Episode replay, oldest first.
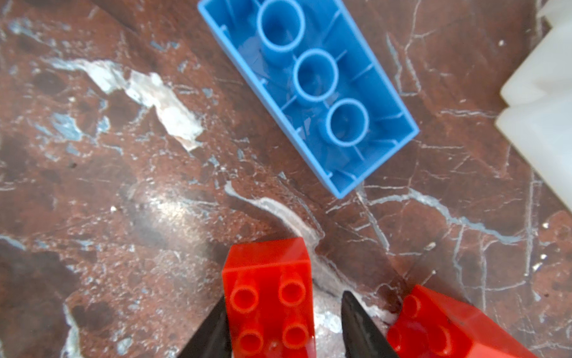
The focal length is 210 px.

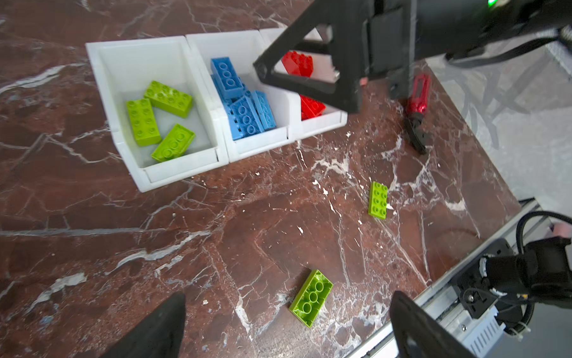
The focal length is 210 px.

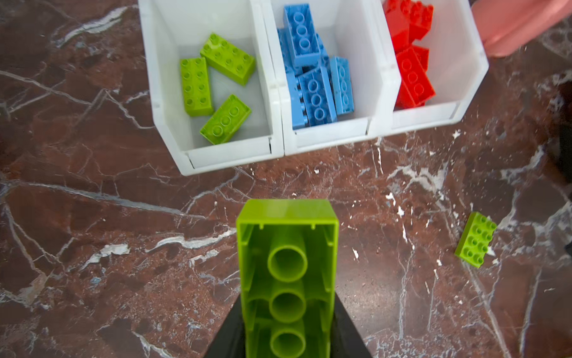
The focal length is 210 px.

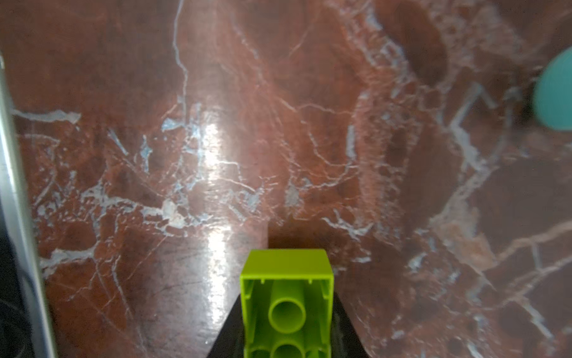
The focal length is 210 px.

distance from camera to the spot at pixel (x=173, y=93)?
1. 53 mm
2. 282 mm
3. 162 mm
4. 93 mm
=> 4. 93 mm
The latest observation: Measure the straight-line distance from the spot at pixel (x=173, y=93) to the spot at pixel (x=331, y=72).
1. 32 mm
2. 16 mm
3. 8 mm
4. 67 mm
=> 4. 67 mm
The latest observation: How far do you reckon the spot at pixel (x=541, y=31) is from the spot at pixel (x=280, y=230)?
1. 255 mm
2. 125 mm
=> 2. 125 mm
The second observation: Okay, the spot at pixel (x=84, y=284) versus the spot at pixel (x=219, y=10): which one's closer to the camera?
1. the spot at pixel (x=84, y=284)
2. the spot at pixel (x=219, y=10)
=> 1. the spot at pixel (x=84, y=284)
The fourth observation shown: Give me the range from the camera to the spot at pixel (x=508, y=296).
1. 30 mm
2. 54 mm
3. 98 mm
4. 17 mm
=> 3. 98 mm
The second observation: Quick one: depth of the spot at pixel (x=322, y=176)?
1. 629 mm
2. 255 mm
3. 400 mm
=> 3. 400 mm
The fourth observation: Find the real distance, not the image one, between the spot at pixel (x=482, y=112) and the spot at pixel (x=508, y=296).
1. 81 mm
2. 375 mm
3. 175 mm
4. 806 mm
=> 1. 81 mm
